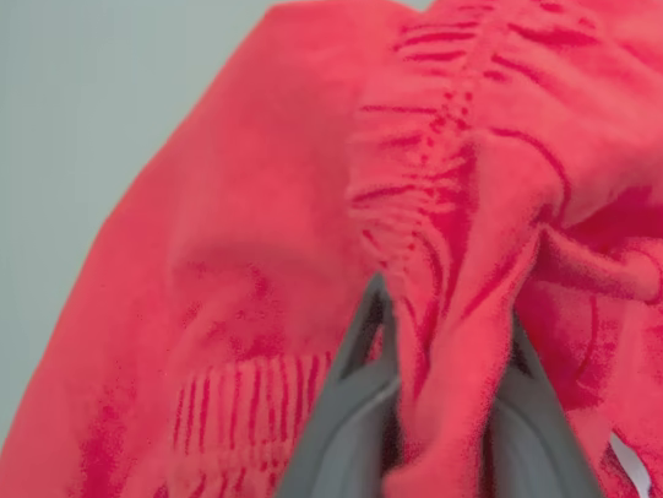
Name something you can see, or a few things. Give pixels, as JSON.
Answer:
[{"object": "bright red clothing", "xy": [594, 137]}]

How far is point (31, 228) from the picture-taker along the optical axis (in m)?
0.397

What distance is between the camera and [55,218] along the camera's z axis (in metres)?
0.399

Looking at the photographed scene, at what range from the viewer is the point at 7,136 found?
1.362 feet

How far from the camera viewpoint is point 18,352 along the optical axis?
14.68 inches
